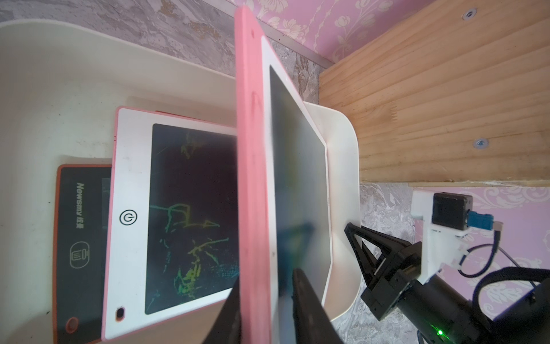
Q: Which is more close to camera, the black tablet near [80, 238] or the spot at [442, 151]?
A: The black tablet near [80, 238] sits closer.
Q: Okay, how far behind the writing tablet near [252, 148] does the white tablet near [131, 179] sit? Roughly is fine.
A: Estimated 108 millimeters.
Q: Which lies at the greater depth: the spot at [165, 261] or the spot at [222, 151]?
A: That's the spot at [222, 151].
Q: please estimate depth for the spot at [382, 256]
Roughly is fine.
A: Maybe 260 millimeters.
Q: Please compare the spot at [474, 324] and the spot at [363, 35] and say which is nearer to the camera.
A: The spot at [474, 324] is nearer.
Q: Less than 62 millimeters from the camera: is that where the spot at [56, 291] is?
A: No.
